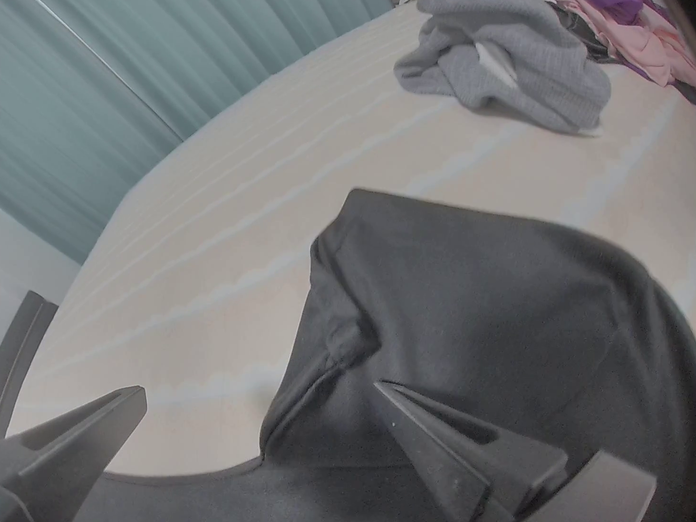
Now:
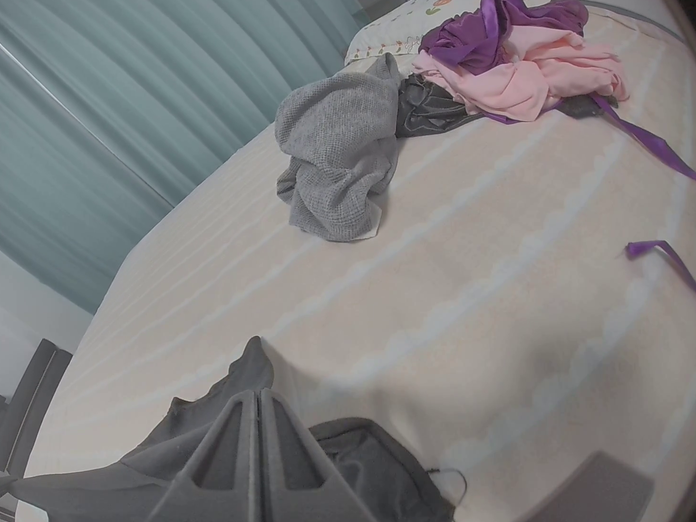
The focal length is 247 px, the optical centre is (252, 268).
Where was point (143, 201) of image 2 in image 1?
[146, 136]
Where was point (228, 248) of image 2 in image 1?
[320, 144]
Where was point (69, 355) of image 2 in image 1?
[56, 304]
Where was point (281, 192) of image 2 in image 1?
[402, 76]
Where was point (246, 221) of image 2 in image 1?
[340, 115]
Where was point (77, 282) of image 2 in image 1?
[68, 229]
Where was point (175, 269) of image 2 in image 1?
[209, 186]
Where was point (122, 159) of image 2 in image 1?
[127, 87]
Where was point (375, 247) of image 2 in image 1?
[612, 148]
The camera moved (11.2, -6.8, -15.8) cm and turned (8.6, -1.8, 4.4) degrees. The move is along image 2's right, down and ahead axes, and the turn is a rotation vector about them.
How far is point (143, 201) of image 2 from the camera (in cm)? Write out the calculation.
In image 1: (146, 136)
Lens distortion: too large to triangulate
Estimated depth ≈ 154.8 cm
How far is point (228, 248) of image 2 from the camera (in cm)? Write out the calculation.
In image 1: (320, 144)
Lens distortion: too large to triangulate
Estimated depth ≈ 41.7 cm
